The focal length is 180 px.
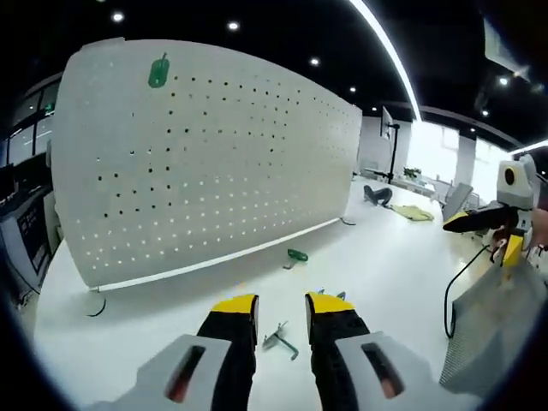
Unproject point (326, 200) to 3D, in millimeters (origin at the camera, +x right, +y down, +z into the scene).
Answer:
(134, -25, 495)

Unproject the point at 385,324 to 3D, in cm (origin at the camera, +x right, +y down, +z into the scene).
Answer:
(16.2, 17.3, 19.7)

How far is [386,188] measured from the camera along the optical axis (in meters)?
0.854

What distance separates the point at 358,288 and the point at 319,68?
13.967 ft

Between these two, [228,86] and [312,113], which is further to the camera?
[312,113]

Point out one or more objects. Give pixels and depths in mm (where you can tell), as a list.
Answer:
- loose green hook (296, 255): 349 mm
- grey mesh panel (488, 334)
- white pegboard mounting plate (214, 154): 248 mm
- black cable (447, 301)

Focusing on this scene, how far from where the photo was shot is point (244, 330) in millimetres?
69

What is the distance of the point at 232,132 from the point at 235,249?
21.1 cm

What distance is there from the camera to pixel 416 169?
3.022m

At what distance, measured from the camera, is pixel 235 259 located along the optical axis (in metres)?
0.333

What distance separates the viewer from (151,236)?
8.59 inches

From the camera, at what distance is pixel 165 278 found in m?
0.245

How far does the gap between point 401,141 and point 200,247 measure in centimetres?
623.3

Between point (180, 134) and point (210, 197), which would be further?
point (210, 197)

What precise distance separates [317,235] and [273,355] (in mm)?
338

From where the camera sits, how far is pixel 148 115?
163 mm

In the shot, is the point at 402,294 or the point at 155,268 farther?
the point at 402,294

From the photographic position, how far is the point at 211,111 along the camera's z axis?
22.0 cm
